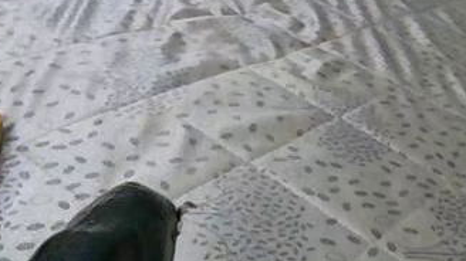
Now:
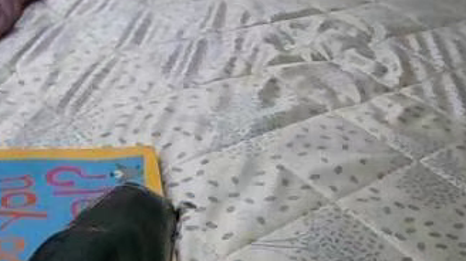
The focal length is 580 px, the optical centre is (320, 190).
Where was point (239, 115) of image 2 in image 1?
[139, 71]
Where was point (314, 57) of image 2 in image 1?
[224, 11]
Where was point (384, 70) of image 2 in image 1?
[300, 25]
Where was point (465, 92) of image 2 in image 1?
[386, 48]
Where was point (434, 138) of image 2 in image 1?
[355, 93]
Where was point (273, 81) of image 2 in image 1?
[178, 35]
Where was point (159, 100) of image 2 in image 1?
[43, 55]
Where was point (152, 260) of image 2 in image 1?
on the gripper
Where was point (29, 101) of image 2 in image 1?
out of view
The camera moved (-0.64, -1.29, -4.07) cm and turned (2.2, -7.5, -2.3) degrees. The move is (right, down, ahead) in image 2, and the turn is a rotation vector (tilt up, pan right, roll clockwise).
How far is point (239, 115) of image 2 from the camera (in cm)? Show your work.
Same point in image 1: (139, 71)
Lens distortion: small
Without the rotation = (139, 71) rotated by (-2.2, 7.5, 2.3) degrees = (225, 92)
Parallax in y = 92 - 115 = -23 px
Pixels from centre = 92 - 190 = -98 px
Depth = (focal length * move down - pixels from centre * move ahead) / parallax = (580 * (-1.29) - (-98) * (-4.07)) / (-23) = (-748.2 - 398.86) / (-23) = -1147.06 / (-23) = 49.9 cm
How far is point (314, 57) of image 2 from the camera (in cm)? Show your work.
Same point in image 1: (224, 11)
Lens distortion: small
Without the rotation = (224, 11) rotated by (-2.2, 7.5, 2.3) degrees = (308, 35)
Parallax in y = 35 - 57 = -22 px
Pixels from centre = 35 - 190 = -155 px
Depth = (focal length * move down - pixels from centre * move ahead) / parallax = (580 * (-1.29) - (-155) * (-4.07)) / (-22) = (-748.2 - 630.85) / (-22) = -1379.05 / (-22) = 62.7 cm
